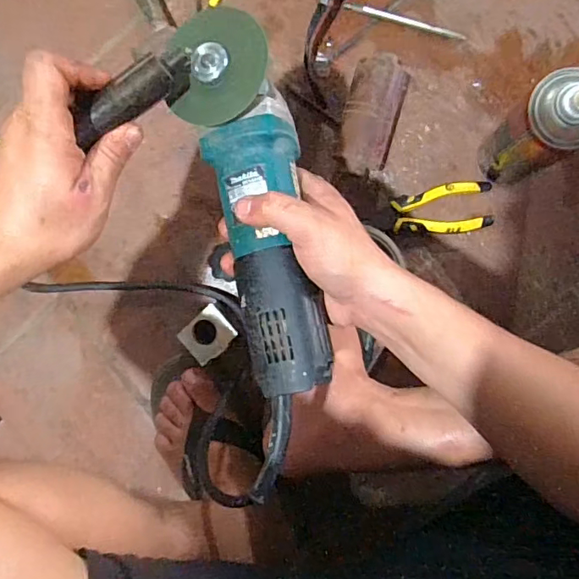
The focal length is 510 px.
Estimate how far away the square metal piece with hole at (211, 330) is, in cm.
60.6
